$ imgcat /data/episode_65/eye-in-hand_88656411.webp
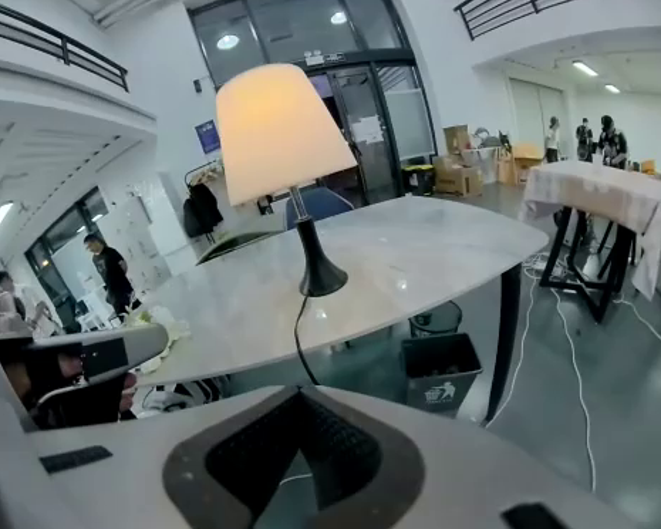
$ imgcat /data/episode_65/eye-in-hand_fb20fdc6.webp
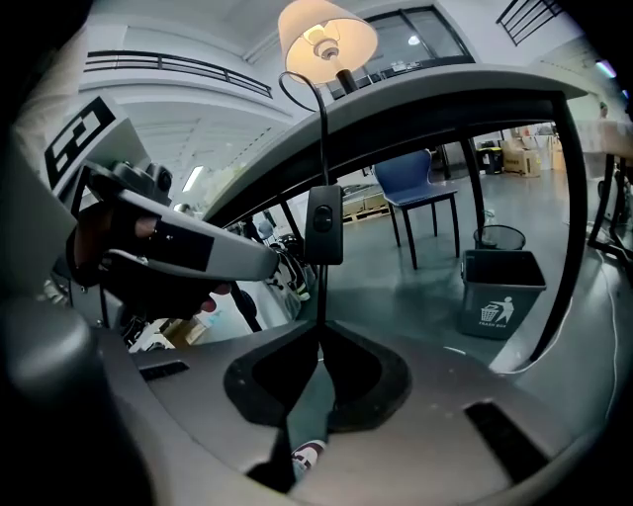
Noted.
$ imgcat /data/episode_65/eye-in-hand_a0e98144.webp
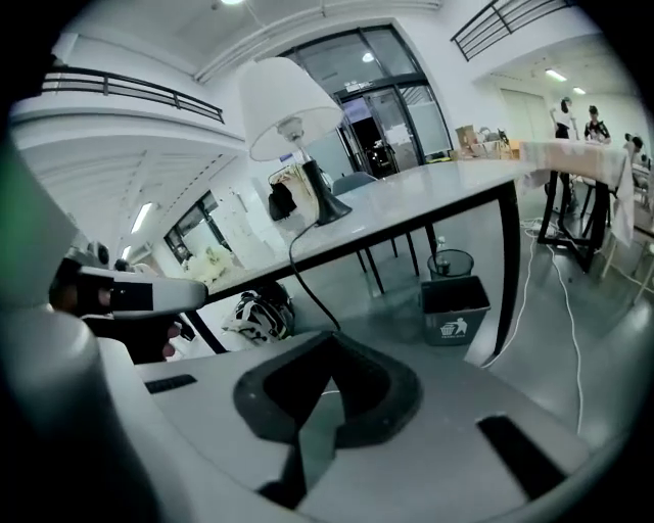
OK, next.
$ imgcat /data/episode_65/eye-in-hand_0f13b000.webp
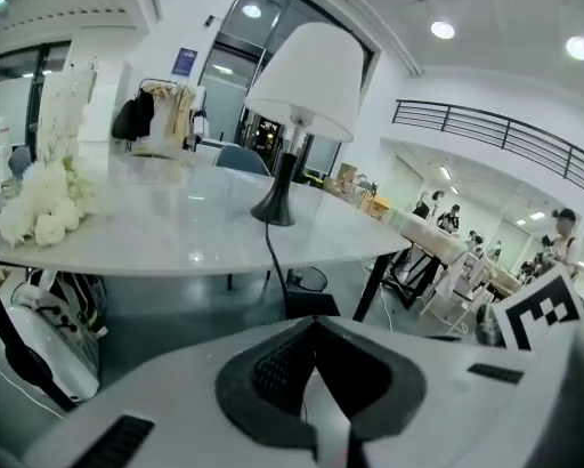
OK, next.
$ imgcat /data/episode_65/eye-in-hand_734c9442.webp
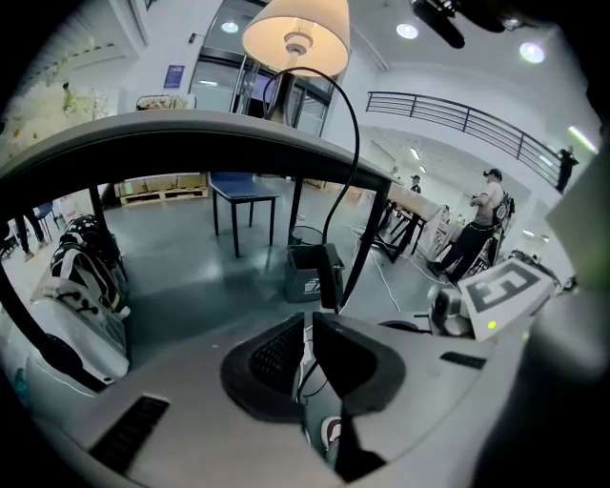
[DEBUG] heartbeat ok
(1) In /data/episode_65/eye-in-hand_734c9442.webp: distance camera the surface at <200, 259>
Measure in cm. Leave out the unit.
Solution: 82.2
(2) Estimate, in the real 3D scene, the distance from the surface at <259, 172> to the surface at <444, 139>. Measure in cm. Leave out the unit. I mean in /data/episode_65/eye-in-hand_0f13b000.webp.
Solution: 436.5
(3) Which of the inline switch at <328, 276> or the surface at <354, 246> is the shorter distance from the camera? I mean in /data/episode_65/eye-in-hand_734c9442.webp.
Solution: inline switch at <328, 276>
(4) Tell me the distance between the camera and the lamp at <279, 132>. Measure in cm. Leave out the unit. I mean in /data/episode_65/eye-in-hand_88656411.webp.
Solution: 24.5
